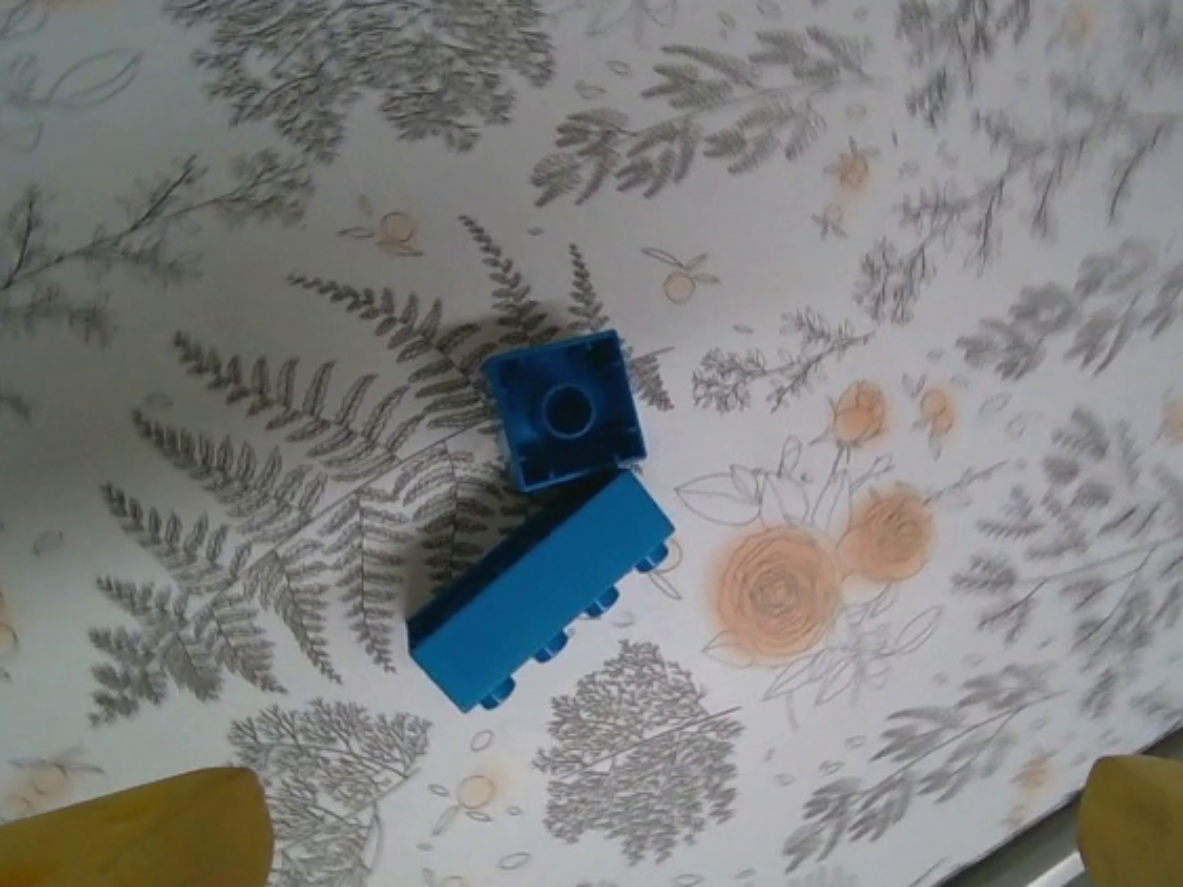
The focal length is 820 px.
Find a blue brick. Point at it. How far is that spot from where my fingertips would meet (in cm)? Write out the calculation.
Where the fingertips would meet: pixel (674, 799), depth ≈ 9.4 cm
Blue brick: pixel (564, 394), depth ≈ 19.3 cm
Forward = object depth - fingertip depth = 19.3 - 9.4 = 9.9 cm
Right of the fingertips ≈ -2.4 cm
Down from the fingertips ≈ -5.9 cm
Straight-line distance = √(forward² + right² + down²) = √(9.9² + (-2.4)² + (-5.9)²) = 11.8 cm
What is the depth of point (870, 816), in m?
0.253
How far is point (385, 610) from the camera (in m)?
0.203
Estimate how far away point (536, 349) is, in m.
0.187
